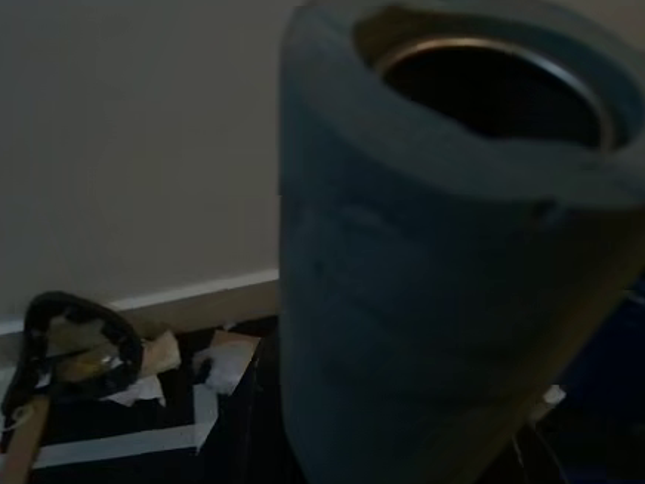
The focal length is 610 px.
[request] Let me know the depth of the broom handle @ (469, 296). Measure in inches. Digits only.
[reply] 2
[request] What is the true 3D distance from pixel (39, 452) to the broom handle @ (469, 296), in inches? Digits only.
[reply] 32
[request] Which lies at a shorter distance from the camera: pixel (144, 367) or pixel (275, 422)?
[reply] pixel (275, 422)
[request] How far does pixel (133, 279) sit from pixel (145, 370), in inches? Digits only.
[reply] 5
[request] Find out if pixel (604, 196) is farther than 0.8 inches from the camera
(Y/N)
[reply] Y
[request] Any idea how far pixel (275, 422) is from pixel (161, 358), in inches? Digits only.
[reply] 29
